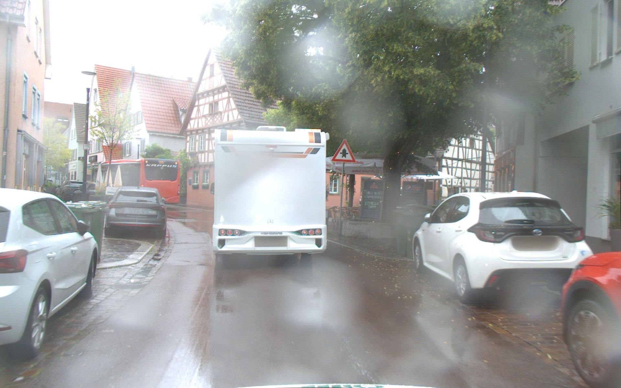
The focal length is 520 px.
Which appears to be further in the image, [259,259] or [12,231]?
[259,259]

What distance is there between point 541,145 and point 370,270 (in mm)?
9927

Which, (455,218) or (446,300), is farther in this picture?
(455,218)

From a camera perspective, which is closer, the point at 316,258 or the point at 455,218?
the point at 455,218

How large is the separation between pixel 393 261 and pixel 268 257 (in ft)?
9.25

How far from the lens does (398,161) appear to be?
17302 millimetres

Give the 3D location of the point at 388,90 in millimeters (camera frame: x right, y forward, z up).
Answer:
(1841, 13246, 2424)

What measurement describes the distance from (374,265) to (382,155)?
8761mm

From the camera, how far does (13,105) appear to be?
1726 cm

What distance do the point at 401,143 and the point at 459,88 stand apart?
16.8 ft

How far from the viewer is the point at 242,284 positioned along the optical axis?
982 centimetres

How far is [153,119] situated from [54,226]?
43.6 metres

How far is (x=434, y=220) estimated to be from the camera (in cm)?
926

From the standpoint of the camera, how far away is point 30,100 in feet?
67.0

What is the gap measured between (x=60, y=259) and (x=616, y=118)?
11161 mm

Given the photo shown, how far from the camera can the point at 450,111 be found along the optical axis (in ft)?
48.4

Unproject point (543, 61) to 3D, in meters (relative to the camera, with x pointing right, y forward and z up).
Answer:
(5.27, 12.06, 2.85)

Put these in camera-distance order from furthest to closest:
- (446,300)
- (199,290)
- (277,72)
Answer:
(277,72) > (199,290) > (446,300)

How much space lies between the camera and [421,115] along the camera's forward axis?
14.3 meters

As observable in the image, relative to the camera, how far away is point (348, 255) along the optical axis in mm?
12006

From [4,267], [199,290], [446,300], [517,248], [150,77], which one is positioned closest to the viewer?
[4,267]

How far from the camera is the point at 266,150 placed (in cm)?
1001

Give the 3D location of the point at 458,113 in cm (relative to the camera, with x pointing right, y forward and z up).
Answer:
(373, 1368, 193)
